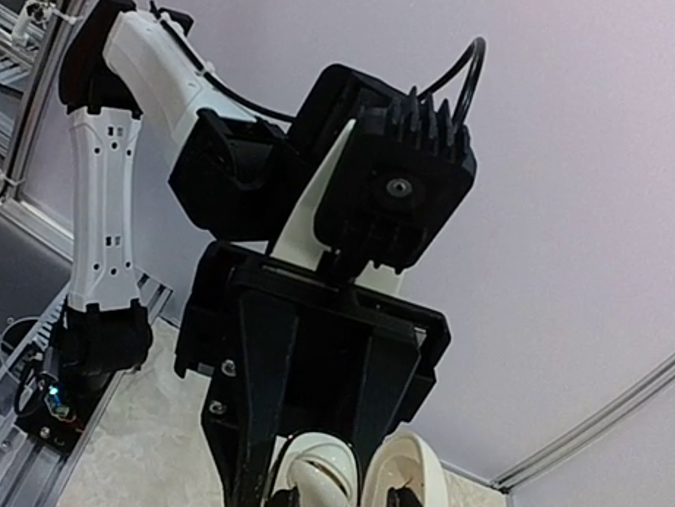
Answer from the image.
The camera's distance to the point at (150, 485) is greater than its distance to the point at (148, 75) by 0.137 meters.
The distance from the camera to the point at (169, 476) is 0.512 meters.
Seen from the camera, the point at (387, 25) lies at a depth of 0.493 meters.
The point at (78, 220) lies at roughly 0.433 meters from the camera.
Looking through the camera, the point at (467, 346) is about 0.718 meters away.
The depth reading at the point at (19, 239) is 0.597 meters.
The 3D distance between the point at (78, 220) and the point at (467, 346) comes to 0.552 meters.
